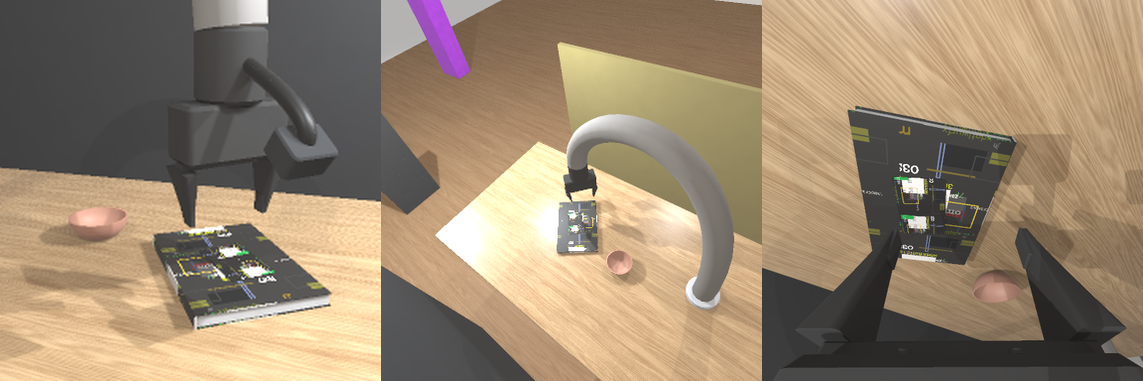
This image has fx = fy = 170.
1. The bowl at [995, 289] and the card at [921, 204]: distance? Give it in millimeters. A rough figure will do. Answer in a sentence.
In the real scene, the bowl at [995, 289] and the card at [921, 204] are separated by 246 mm, point to point.
2. Am I right that the bowl at [995, 289] is closer to the camera than the book at [928, 159], or not? (yes/no)
No
3. I'd like the distance from the camera to the card at [921, 204]. Give it in millimeters. A rough figure will do. Answer in a sentence.
The estimated depth of the card at [921, 204] from the camera is 194 mm.
4. Which is the more distant of pixel [883, 183] and pixel [882, 140]? Answer in a sentence.
Comparing pixel [883, 183] with pixel [882, 140], the object at greater depth is pixel [883, 183].
5. Tell me the distance between pixel [945, 181] and the book at [928, 159]. Give it in millimeters. A rough figure will do. Tell me briefly.
Straight-line distance, pixel [945, 181] to the book at [928, 159]: 29 mm.
